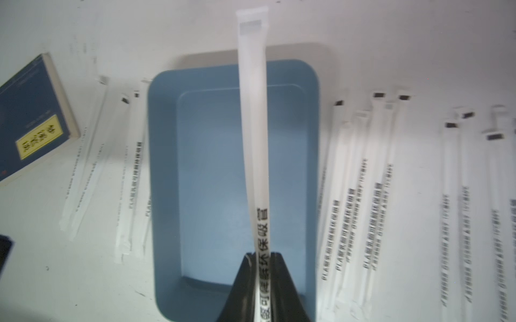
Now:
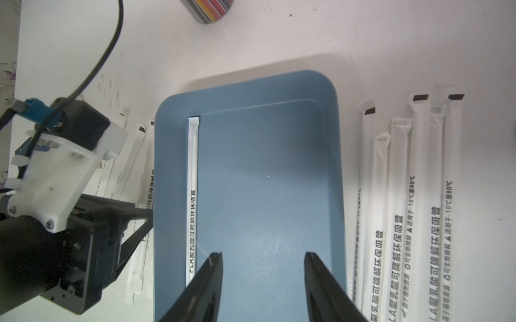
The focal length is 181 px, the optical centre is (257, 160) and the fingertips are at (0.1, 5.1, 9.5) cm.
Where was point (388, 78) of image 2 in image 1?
[357, 74]
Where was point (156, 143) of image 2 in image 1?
[148, 117]
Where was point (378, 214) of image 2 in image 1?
[337, 187]
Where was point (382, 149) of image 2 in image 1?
[345, 136]
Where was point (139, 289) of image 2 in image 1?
[128, 250]
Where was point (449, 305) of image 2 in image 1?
[379, 252]
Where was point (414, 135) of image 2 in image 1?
[371, 126]
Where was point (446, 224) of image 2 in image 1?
[384, 196]
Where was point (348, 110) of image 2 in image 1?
[325, 97]
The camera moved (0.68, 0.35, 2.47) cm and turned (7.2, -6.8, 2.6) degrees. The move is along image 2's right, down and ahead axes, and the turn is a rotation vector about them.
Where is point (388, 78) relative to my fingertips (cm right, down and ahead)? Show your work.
Same point in image 1: (357, 74)
Lens distortion: small, but non-square pixels can throw off triangulation
Depth by eye ≈ 16.6 cm
Right of the camera ≈ 12.1 cm
Down from the camera ≈ -7.1 cm
From the fingertips = (right, down, depth) − fingertips = (12.1, -7.1, 16.6) − (0.1, 5.1, 9.5) = (12.0, -12.2, 7.1) cm
Between the fingers? no
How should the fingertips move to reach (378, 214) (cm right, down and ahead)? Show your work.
Same point in image 1: (337, 187)
Lens distortion: small
Without the rotation = (337, 187) rotated by (-7.2, 6.8, -2.6) degrees = (369, 209)
Parallax in x = 369 − 378 = -9 px, too small to triangulate
Depth by eye ≈ 16.2 cm
Right of the camera ≈ 10.9 cm
Down from the camera ≈ 4.5 cm
From the fingertips = (right, down, depth) − fingertips = (10.9, 4.5, 16.2) − (0.1, 5.1, 9.5) = (10.8, -0.6, 6.7) cm
Between the fingers? no
